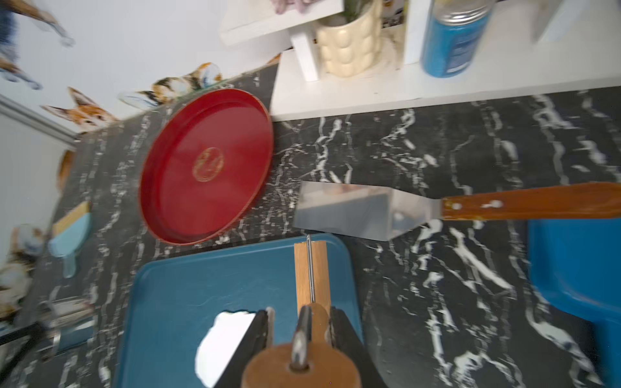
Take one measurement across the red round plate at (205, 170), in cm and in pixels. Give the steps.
Physical size ≈ 30.1 cm
Edge pixels: (158, 237), (254, 96)
Apparent size = √((254 - 158)² + (237 - 96)²) = 171 px
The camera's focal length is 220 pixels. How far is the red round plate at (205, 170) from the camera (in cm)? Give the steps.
Distance = focal length × physical size / apparent size = 220 × 30.1 / 171 = 38.7 cm
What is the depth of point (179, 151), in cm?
47.2
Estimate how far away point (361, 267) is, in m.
0.284
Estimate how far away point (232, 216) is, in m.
0.371
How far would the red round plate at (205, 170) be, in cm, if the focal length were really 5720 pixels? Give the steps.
Distance = focal length × physical size / apparent size = 5720 × 30.1 / 171 = 1006.9 cm
